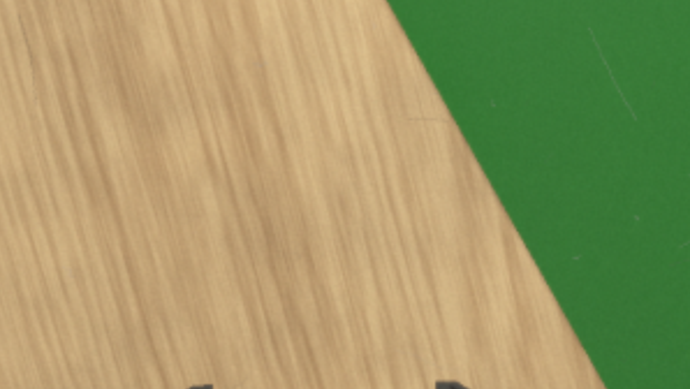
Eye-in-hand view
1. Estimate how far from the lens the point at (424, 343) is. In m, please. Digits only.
0.255
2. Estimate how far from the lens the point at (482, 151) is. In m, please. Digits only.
0.244
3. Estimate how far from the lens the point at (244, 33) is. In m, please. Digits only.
0.236
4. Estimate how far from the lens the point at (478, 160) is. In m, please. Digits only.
0.245
